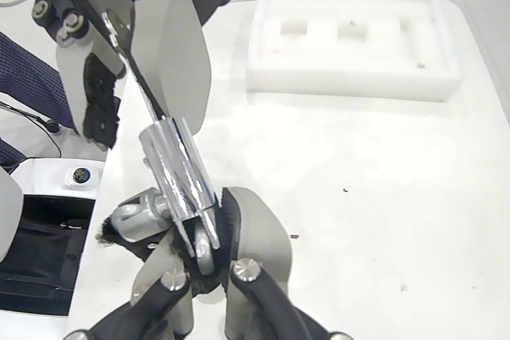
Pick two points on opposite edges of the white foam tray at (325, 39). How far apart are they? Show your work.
Actual span ~ 30.2 cm
Opposite edges: (250, 34), (454, 45)
Span in pixels = sqrt((454 - 250)**2 + (45 - 34)**2) = 204 px
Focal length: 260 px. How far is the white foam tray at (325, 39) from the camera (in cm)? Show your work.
Depth = focal length * actual span / span in pixels = 260 * 30.2 / 204 = 38.5 cm
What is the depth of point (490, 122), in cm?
34.2
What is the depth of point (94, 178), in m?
0.72
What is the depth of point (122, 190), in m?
0.40
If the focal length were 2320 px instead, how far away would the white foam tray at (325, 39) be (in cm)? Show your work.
Depth = focal length * actual span / span in pixels = 2320 * 30.2 / 204 = 343.5 cm
